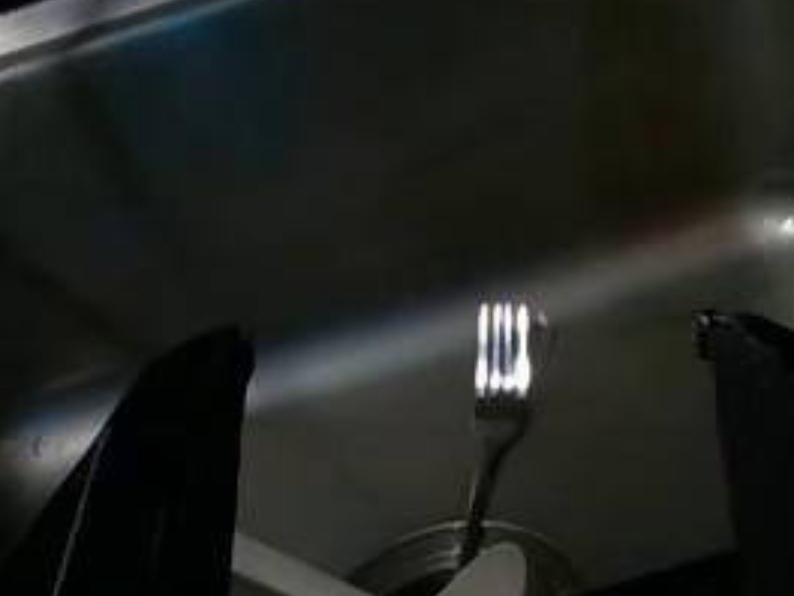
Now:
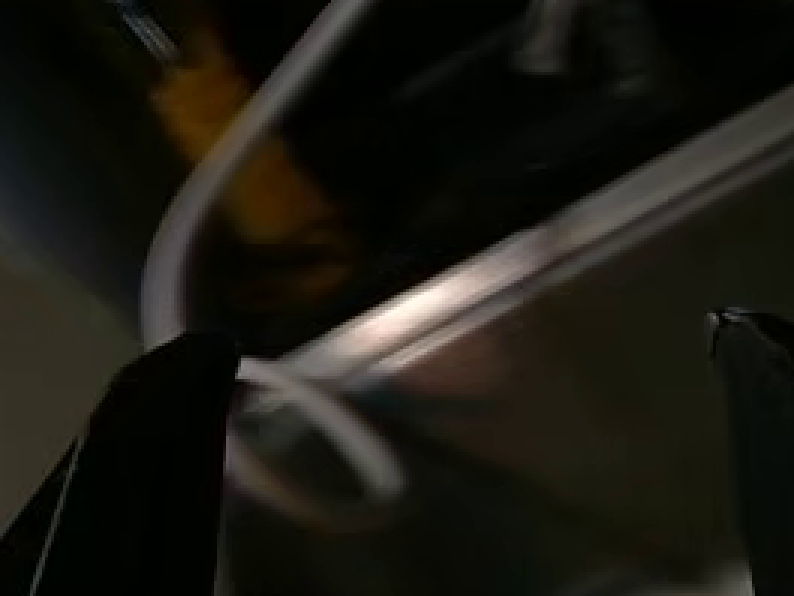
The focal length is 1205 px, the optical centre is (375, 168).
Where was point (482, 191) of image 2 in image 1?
out of view
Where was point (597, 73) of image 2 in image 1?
out of view
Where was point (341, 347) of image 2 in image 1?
out of view
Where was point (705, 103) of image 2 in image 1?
out of view
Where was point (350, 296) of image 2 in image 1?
out of view
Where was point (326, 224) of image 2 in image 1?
out of view
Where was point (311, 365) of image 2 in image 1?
out of view
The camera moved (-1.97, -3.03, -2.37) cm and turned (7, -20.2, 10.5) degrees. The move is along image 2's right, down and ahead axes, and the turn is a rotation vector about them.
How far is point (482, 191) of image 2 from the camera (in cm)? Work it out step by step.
Same point in image 1: out of view, so can't triangulate
Depth ≈ 57.6 cm
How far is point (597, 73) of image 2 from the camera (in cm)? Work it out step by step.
Same point in image 1: out of view, so can't triangulate
Depth ≈ 54.7 cm
